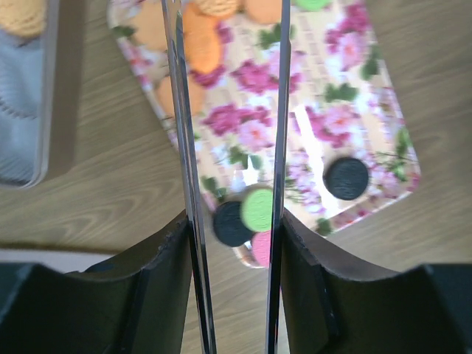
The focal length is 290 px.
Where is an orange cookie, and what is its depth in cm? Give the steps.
Position in the image: (262, 11)
Edge pixels: (245, 12), (281, 12)
Span in the image = 281 - 245 = 36 px
True span ≈ 3.3 cm
Depth = focal length · true span / span in the image = 290 · 3.3 / 36 = 26.6 cm
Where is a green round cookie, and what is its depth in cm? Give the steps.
Position in the image: (256, 209)
Edge pixels: (255, 231), (257, 189)
Span in the image = √((257 - 255)² + (231 - 189)²) = 42 px
True span ≈ 4.2 cm
Depth = focal length · true span / span in the image = 290 · 4.2 / 42 = 29.0 cm
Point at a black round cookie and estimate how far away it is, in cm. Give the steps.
Position in the image: (346, 177)
Edge pixels: (332, 194), (362, 163)
Span in the image = √((362 - 332)² + (194 - 163)²) = 43 px
True span ≈ 4.5 cm
Depth = focal length · true span / span in the image = 290 · 4.5 / 43 = 30.3 cm
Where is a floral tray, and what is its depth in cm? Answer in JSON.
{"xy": [344, 110], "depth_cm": 29.7}
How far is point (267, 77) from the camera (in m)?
0.281
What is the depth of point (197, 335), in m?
0.340
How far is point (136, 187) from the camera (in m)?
0.298
